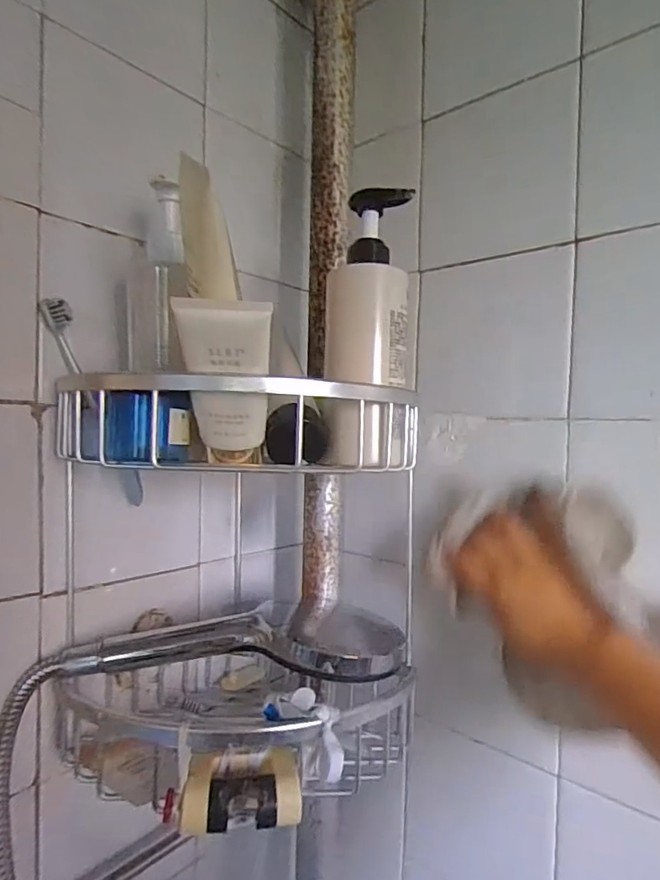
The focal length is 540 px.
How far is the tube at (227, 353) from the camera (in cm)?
36.3
